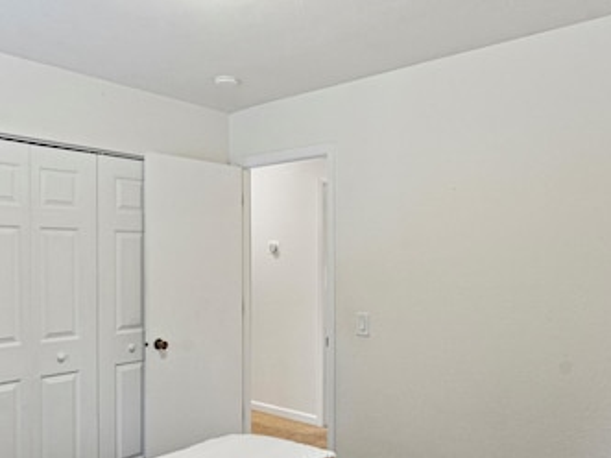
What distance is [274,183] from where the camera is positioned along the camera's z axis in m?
4.87

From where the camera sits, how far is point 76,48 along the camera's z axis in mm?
2654

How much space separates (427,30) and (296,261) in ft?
8.57

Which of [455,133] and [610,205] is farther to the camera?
[455,133]

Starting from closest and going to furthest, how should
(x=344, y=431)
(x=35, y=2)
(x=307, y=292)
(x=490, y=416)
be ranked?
(x=35, y=2) → (x=490, y=416) → (x=344, y=431) → (x=307, y=292)

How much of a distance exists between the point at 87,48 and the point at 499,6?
6.04ft

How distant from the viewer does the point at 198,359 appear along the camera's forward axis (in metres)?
3.39

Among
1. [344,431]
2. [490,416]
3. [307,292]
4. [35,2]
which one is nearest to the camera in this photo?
[35,2]

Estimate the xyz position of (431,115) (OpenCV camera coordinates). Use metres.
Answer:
(0.63, -0.57, 2.86)

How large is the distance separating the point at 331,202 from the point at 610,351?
159cm

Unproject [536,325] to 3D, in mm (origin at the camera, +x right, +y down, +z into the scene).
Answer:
(1022, 435, 2451)

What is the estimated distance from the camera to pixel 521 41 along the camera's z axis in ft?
8.44

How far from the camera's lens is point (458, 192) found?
274 cm

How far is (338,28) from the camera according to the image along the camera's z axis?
2455mm

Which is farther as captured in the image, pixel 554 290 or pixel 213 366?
pixel 213 366

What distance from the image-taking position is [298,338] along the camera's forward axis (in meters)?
4.71

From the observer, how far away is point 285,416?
477 centimetres

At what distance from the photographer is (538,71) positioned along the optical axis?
8.28 feet

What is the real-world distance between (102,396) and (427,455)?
1.80 metres

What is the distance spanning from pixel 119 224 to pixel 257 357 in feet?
7.50

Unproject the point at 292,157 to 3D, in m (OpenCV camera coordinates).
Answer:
(-0.08, -0.43, 3.48)

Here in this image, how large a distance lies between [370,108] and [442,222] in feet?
2.55

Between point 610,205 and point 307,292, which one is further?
point 307,292
